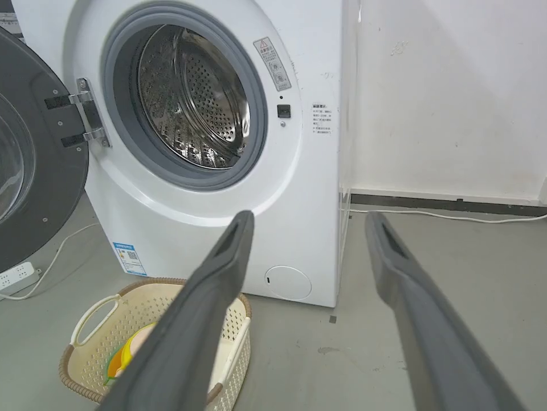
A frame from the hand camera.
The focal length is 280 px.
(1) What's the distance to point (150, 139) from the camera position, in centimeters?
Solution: 65.0 cm
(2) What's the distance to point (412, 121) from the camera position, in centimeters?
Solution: 87.1 cm
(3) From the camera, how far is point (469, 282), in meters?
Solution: 0.695 m
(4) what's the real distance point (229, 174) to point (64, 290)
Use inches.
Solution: 26.4 in
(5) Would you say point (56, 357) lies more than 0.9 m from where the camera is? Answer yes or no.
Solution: no
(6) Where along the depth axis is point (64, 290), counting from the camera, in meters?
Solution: 0.855 m
